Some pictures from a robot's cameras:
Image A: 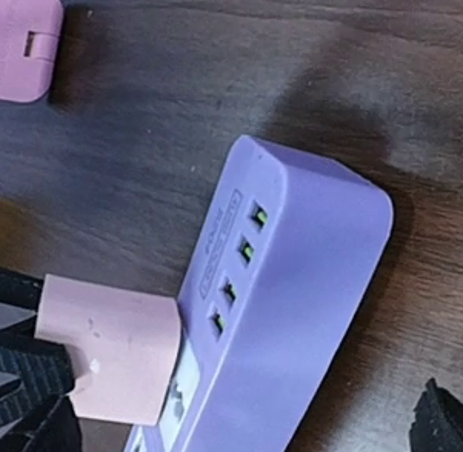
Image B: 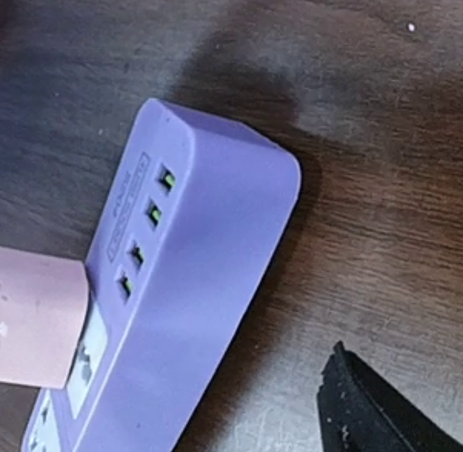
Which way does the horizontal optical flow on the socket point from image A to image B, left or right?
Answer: Left.
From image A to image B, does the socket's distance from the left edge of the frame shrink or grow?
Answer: Shrink.
